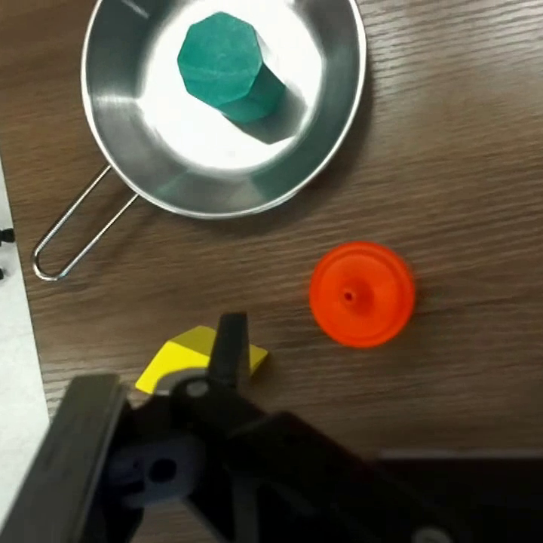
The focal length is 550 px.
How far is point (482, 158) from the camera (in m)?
0.264
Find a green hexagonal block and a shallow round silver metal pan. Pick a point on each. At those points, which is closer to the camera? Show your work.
Green hexagonal block: at (229, 78), depth ≈ 23.8 cm
Shallow round silver metal pan: at (213, 168), depth ≈ 28.7 cm
Compare the depths: 23.8 < 28.7
Closer: green hexagonal block
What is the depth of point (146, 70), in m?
0.288
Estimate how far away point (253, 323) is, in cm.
29.4
